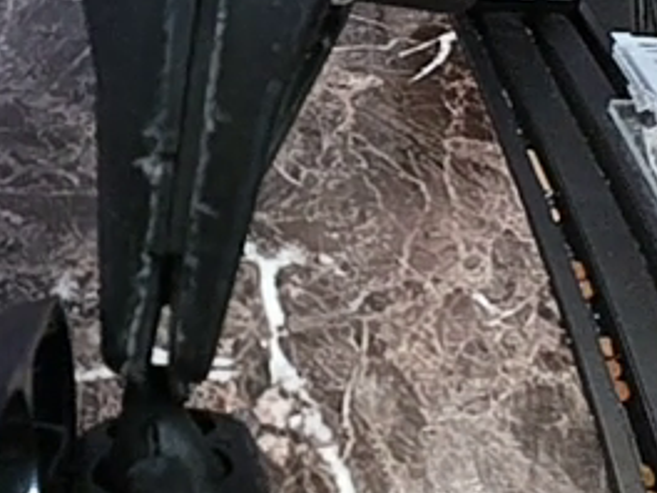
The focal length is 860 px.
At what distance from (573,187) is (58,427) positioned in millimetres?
277

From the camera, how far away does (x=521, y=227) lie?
1.043 ft

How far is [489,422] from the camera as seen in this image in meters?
0.251

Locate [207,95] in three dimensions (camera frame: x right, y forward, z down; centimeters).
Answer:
(-1.3, 8.9, -1.6)

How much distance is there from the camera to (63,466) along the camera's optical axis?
0.294 ft

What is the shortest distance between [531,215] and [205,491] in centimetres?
25.7

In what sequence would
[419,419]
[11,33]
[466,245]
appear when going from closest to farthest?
[419,419]
[466,245]
[11,33]

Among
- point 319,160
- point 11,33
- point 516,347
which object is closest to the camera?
point 516,347

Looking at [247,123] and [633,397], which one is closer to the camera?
[247,123]

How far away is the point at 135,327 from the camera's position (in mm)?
91

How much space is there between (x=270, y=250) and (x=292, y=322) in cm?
3.4

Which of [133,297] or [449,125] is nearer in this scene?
[133,297]

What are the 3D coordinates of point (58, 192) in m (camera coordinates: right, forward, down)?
(-0.103, 0.315, -0.020)

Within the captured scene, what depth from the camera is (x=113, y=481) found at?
8.8 centimetres

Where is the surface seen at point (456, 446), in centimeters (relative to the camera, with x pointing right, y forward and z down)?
(3.8, 24.3, 5.8)

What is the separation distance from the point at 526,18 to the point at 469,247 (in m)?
0.194

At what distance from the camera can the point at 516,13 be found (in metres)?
0.449

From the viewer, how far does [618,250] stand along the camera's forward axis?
311 mm

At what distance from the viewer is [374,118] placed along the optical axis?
0.365 meters

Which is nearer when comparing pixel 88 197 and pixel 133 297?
pixel 133 297

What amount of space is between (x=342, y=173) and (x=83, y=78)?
135 millimetres

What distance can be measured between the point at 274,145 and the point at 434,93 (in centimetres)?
29.9

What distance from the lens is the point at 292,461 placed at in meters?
0.236
